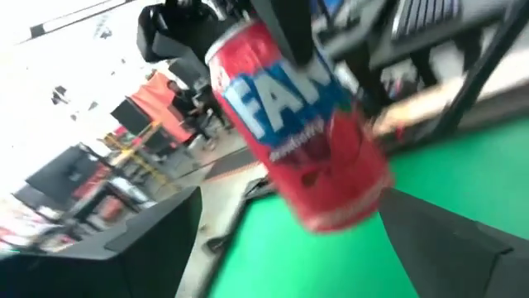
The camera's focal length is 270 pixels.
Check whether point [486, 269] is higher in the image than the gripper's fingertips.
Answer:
No.
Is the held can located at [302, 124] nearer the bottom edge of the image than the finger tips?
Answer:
No.
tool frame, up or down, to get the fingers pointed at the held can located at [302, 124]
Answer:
up
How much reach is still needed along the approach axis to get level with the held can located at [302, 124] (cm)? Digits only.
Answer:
3.3
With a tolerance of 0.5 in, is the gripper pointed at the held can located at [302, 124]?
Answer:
No.
